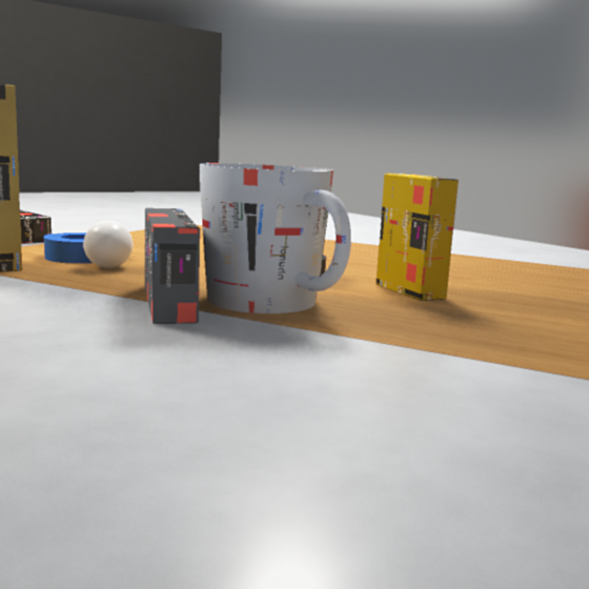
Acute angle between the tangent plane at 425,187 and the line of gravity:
1 degree
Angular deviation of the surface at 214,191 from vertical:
3 degrees
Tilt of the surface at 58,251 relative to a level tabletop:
90 degrees
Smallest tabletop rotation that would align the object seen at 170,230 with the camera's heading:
15 degrees
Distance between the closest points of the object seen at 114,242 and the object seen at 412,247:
205 mm
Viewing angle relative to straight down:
77 degrees
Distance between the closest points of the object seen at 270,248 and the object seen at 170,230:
9 mm
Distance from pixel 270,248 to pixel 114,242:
176 mm
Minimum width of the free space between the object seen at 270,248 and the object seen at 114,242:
101 mm
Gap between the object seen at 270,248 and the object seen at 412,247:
68 mm
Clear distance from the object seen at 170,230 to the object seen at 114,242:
59 mm
